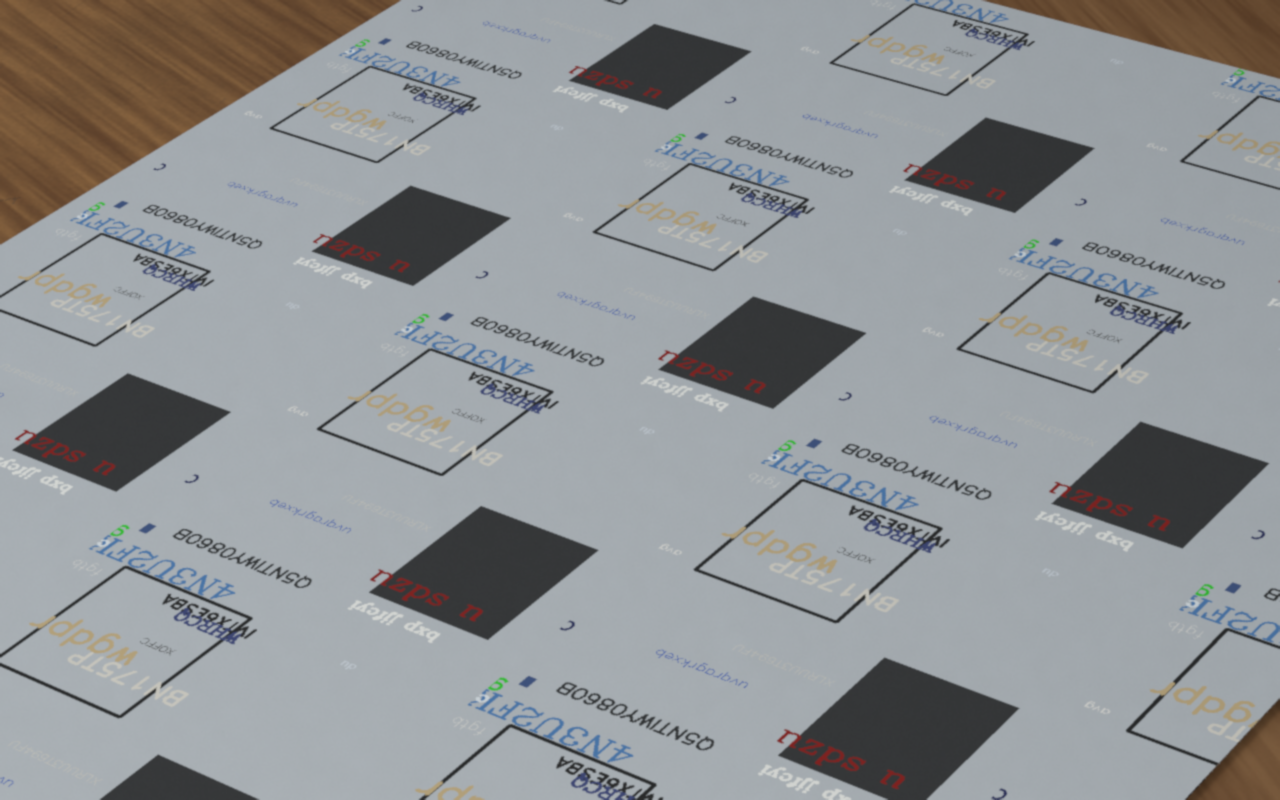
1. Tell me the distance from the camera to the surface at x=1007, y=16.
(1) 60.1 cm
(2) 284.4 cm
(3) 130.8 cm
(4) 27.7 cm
(1) 60.1 cm
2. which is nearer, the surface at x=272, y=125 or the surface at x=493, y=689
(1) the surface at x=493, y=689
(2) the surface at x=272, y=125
(1) the surface at x=493, y=689
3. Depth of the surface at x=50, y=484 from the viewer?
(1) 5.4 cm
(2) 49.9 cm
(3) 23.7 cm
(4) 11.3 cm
(2) 49.9 cm
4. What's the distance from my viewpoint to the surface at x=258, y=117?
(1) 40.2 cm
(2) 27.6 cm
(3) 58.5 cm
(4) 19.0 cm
(3) 58.5 cm
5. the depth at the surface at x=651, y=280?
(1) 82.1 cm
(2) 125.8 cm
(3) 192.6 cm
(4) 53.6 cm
(4) 53.6 cm
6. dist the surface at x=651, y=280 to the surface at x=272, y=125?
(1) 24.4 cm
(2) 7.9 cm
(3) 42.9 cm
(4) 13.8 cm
(2) 7.9 cm
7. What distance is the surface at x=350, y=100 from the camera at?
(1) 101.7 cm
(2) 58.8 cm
(2) 58.8 cm
